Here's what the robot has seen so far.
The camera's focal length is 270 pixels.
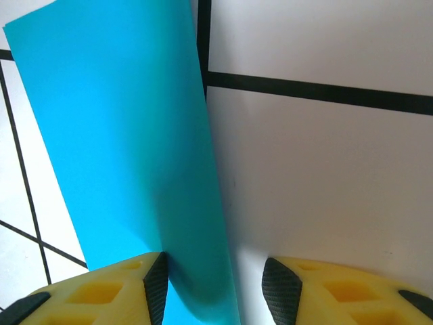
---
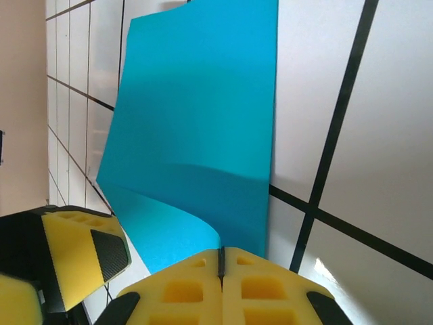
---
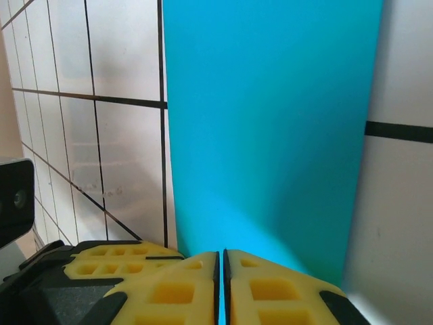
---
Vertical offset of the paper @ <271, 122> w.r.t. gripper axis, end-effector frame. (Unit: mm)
up 43
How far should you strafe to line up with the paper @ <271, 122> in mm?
right 18
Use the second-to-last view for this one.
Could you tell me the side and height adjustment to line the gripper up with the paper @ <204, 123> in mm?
left 8, up 32
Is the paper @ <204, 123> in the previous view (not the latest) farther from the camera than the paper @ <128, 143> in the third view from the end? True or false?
True.
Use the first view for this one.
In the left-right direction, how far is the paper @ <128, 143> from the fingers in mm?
left 29
